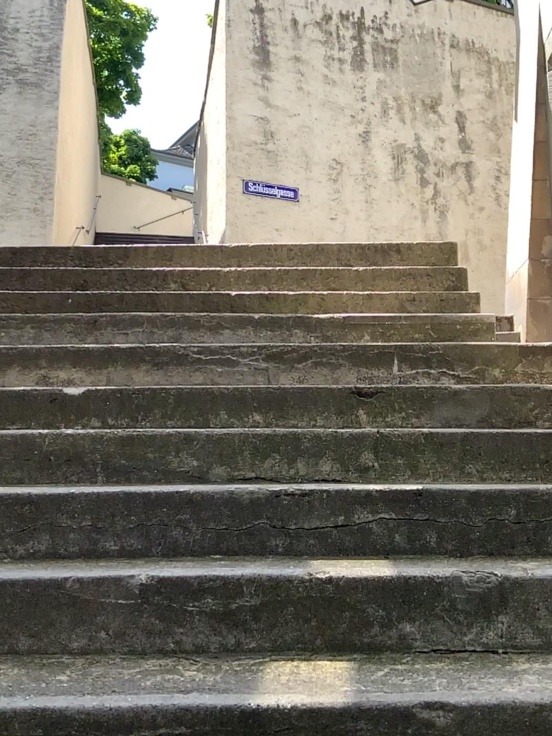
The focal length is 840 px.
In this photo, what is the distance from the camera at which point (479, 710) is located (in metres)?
1.49

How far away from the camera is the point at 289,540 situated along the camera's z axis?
6.87ft

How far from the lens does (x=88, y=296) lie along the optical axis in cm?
369

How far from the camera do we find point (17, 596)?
185cm

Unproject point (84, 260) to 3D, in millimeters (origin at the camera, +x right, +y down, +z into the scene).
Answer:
(-948, -533, 4187)

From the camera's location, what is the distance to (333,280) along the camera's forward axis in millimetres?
3813

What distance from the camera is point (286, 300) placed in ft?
11.7

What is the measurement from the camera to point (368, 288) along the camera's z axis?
3.70 m

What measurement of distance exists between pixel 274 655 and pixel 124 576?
379mm

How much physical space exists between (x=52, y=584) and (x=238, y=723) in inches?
22.6

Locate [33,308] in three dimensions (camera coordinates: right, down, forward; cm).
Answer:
(-102, -25, 355)

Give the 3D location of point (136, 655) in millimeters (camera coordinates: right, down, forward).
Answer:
(-281, 579, 1728)

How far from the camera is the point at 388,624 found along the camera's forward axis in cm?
179

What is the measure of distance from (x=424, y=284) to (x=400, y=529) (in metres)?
1.87

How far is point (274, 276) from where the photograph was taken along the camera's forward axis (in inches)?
153

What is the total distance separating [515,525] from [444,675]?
0.62 metres
